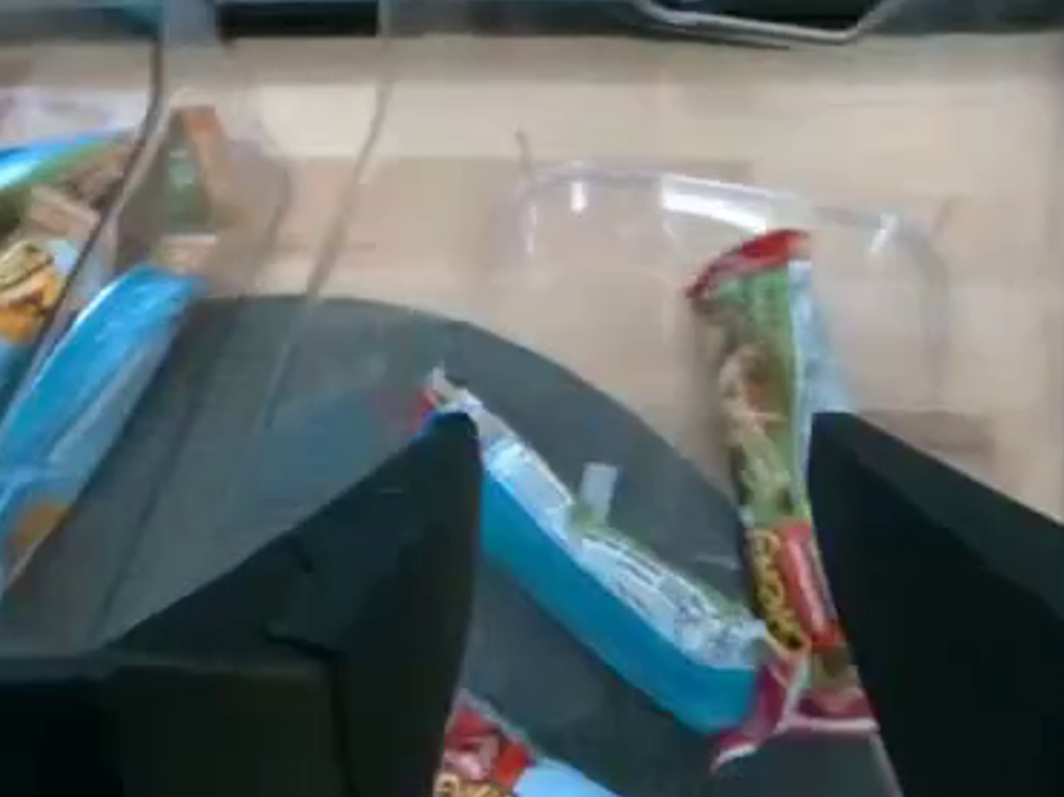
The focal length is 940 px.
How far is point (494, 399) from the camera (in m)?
0.284
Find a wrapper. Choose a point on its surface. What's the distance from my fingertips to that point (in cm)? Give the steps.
Where the fingertips would meet: pixel (668, 466), depth ≈ 10.9 cm
Wrapper: pixel (749, 296), depth ≈ 26.7 cm
Forward = object depth - fingertip depth = 26.7 - 10.9 = 15.8 cm
Right of the fingertips ≈ 3.9 cm
Down from the fingertips ≈ -2.1 cm
Distance = √(forward² + right² + down²) = √(15.8² + 3.9² + (-2.1)²) = 16.4 cm
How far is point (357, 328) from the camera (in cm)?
30.0
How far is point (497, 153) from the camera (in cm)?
32.2
